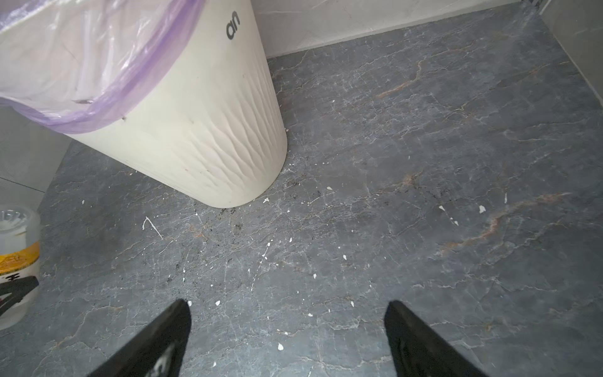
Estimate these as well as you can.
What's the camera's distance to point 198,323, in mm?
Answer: ~322 mm
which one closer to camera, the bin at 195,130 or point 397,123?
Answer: the bin at 195,130
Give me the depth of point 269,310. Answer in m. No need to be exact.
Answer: ~0.30 m
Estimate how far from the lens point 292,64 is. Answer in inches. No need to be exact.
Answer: ~19 in
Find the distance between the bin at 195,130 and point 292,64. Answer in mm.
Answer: ~371 mm
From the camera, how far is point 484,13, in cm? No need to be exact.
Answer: ~41 cm
